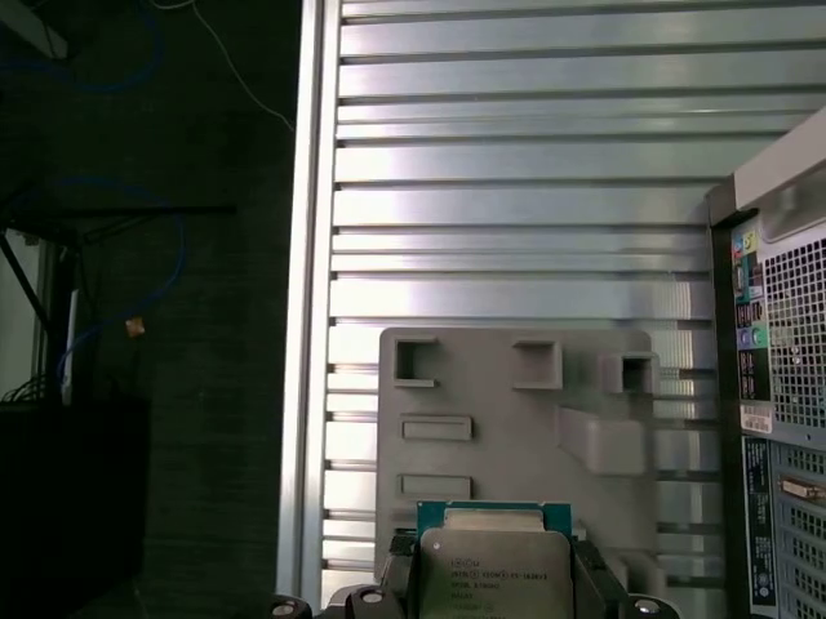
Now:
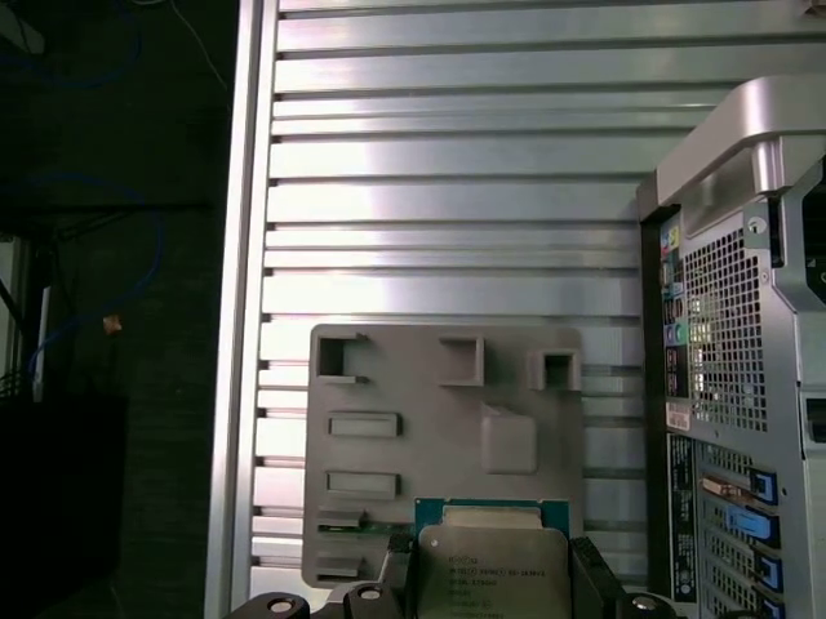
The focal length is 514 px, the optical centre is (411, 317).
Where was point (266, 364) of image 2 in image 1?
[333, 367]
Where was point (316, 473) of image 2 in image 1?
[390, 477]
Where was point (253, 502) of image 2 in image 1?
[323, 505]
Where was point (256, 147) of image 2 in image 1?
[320, 152]
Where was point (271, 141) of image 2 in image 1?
[336, 145]
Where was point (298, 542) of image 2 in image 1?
[370, 545]
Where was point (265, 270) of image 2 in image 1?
[331, 274]
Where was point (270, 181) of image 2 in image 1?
[335, 185]
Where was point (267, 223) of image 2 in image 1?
[333, 227]
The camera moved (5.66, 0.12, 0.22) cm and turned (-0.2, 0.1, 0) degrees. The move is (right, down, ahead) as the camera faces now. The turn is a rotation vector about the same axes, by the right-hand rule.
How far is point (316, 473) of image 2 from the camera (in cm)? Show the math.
Same point in image 1: (390, 477)
Lens distortion: small
With the camera's turn undone = (390, 477) rotated by (0.2, -0.1, 0) degrees = (389, 475)
Parallax in x = 389 - 316 = 73 px
Pixels from centre = 389 - 411 = -22 px
Depth = (focal length * move right - pixels from centre * move ahead) / parallax = (514 * 5.66 - (-22) * 0.22) / 73 = (2909.24 - (-4.84)) / 73 = 2914.08 / 73 = 39.9 cm
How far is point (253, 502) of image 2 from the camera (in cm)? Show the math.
Same point in image 1: (323, 505)
Lens distortion: small
With the camera's turn undone = (323, 505) rotated by (0.2, -0.1, 0) degrees = (322, 503)
Parallax in x = 322 - 253 = 69 px
Pixels from centre = 322 - 411 = -89 px
Depth = (focal length * move right - pixels from centre * move ahead) / parallax = (514 * 5.66 - (-89) * 0.22) / 69 = (2909.24 - (-19.58)) / 69 = 2928.82 / 69 = 42.4 cm
